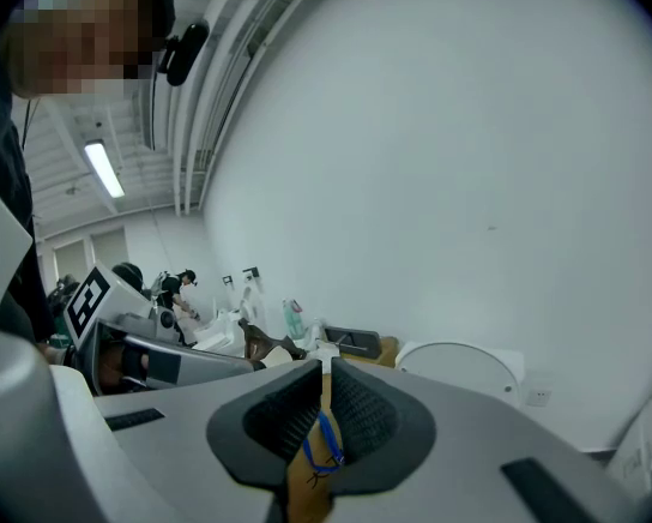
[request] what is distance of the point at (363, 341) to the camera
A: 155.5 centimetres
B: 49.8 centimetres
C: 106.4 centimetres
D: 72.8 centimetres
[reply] D
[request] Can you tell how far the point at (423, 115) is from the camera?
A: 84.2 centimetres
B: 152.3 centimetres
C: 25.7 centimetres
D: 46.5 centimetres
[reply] D
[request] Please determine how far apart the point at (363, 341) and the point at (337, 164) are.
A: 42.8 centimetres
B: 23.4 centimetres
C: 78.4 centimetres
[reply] C
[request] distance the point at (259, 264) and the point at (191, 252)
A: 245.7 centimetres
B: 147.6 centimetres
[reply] A
